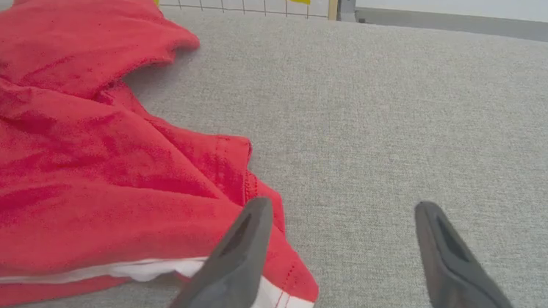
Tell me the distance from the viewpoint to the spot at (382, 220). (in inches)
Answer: 7.6 in.
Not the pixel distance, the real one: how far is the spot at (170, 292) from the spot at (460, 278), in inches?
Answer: 5.5 in.
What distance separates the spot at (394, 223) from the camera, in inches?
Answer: 7.5 in.
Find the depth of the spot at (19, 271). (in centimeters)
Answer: 16.9 cm.
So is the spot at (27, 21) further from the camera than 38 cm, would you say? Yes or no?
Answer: No.
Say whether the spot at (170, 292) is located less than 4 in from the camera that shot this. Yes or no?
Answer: No.
